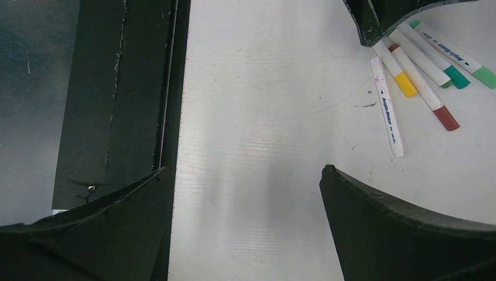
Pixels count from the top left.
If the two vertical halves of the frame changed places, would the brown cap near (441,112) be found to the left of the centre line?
Yes
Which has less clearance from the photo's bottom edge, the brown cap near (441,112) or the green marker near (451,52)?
The brown cap
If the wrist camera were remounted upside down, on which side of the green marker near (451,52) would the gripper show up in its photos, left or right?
Right
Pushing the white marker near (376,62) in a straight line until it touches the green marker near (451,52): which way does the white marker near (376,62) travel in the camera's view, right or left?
Right
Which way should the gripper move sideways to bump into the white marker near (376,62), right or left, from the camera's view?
Right
